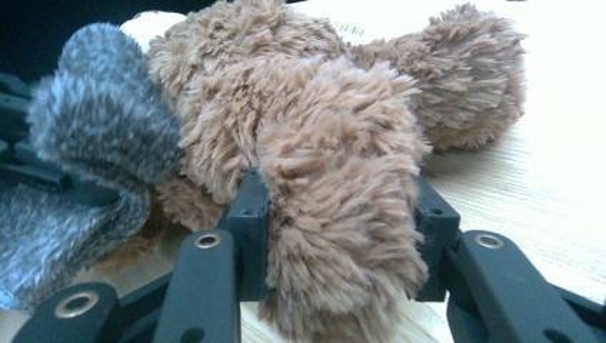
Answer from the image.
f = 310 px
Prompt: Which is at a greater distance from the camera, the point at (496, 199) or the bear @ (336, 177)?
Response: The point at (496, 199)

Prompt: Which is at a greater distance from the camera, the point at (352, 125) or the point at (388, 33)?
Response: The point at (388, 33)

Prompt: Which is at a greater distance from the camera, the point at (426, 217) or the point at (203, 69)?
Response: The point at (203, 69)

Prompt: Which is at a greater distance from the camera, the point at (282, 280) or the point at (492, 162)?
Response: The point at (492, 162)

